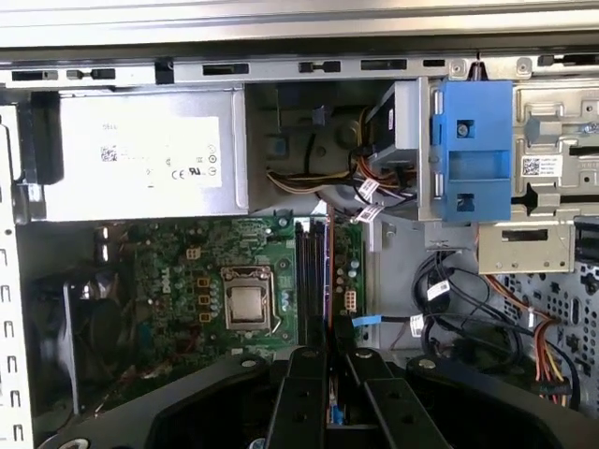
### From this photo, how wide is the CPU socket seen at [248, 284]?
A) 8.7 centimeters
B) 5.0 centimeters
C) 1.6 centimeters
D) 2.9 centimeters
B

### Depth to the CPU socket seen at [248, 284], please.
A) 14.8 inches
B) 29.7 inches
A

